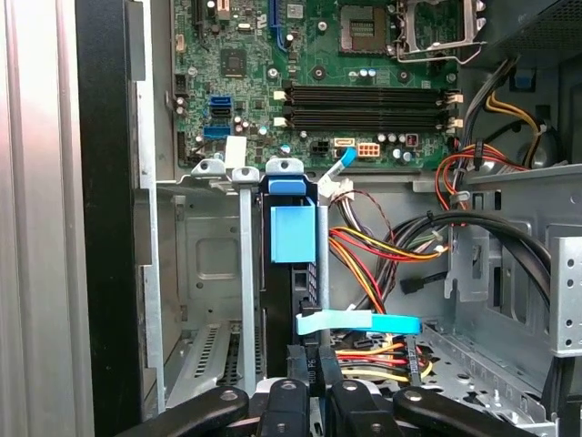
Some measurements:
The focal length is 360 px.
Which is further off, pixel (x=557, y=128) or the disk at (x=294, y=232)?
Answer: Pixel (x=557, y=128)
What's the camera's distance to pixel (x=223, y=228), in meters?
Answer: 0.316m
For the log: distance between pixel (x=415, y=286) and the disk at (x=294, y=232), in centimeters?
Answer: 21.0cm
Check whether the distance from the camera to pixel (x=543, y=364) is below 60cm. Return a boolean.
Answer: True
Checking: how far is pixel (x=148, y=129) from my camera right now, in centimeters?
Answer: 14.9cm
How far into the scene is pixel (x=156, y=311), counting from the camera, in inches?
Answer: 6.0in
